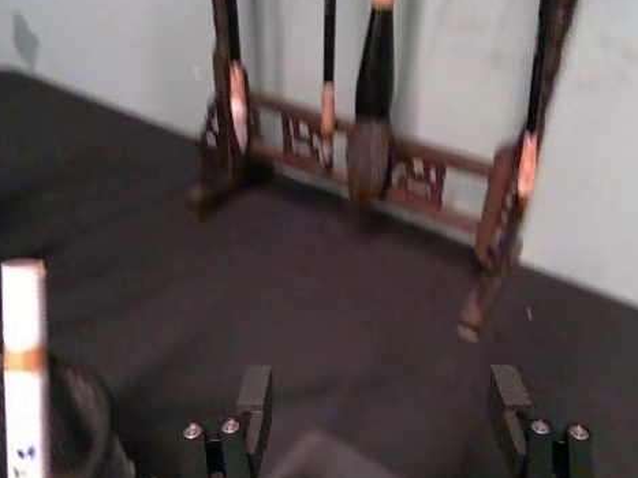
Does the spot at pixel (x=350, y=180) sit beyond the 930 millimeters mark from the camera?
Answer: nope
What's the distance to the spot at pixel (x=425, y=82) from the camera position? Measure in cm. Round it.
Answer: approximately 40 centimeters
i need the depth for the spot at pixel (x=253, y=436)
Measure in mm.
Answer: approximately 143 millimeters
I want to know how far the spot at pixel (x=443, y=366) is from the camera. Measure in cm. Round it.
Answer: approximately 35 centimeters
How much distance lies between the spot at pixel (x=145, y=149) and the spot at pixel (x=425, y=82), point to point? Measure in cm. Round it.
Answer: approximately 32 centimeters
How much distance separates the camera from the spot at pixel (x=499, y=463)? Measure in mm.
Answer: approximately 292 millimeters
